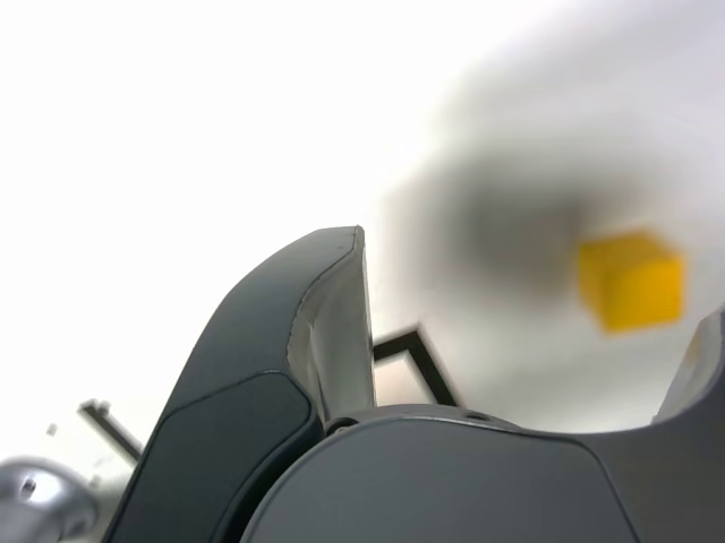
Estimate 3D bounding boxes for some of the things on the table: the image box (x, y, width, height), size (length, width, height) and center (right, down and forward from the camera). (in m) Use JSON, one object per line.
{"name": "yellow cube", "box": [578, 232, 107, 99], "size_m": [0.045, 0.040, 0.038], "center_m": [0.149, 0.004, 0.251]}

